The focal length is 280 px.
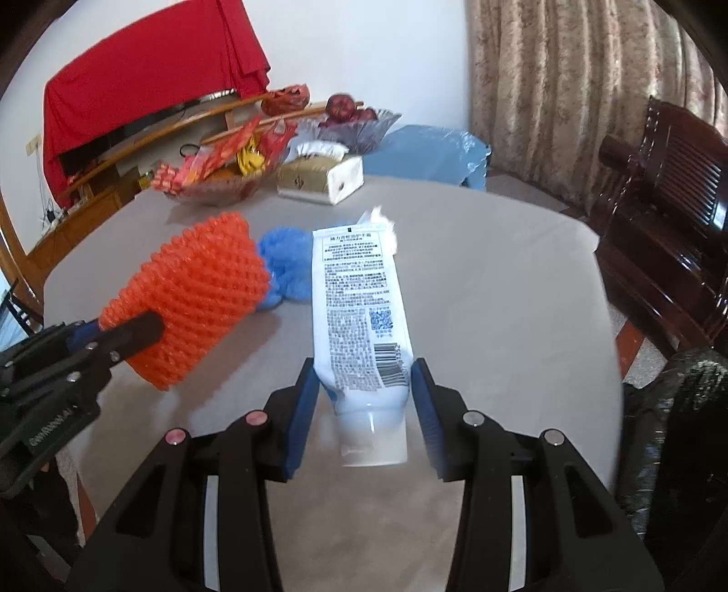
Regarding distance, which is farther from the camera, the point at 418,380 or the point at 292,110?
the point at 292,110

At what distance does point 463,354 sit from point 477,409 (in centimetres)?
4.5

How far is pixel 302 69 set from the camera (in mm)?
1225

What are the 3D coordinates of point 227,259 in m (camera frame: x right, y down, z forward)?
(-0.080, -0.023, 0.146)

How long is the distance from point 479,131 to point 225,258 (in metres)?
2.495

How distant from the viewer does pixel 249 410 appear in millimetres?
175

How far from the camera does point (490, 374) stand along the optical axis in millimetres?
181

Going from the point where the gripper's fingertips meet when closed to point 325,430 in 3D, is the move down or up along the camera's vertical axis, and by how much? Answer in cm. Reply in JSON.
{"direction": "down", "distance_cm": 4.8}

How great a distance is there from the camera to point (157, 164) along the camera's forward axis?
3.413 feet

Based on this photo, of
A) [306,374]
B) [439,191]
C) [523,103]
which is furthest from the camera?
[523,103]

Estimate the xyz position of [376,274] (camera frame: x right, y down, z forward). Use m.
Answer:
(0.006, -0.013, 0.148)

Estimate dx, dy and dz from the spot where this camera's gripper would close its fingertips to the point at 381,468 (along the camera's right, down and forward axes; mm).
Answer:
(8, 64, 14)

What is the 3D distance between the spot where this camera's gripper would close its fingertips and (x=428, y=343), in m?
0.090

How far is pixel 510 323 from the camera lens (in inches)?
8.30

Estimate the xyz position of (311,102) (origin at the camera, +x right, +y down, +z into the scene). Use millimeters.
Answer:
(-340, -1217, 1396)

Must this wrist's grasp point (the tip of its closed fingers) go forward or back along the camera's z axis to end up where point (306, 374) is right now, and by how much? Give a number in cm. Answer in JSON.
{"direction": "back", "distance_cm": 2.5}

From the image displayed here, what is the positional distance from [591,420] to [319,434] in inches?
7.65

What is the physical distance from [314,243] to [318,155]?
0.291 metres

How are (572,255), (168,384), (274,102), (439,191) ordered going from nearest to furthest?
(168,384) < (572,255) < (439,191) < (274,102)

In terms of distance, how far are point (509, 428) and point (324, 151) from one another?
16.31 inches

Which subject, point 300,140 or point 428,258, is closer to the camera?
point 428,258

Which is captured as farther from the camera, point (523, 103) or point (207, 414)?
point (523, 103)

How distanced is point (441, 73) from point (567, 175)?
1236 millimetres

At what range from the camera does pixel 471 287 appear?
246 millimetres

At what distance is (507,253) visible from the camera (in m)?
0.279

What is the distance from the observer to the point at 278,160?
41.7cm

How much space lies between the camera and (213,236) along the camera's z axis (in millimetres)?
139
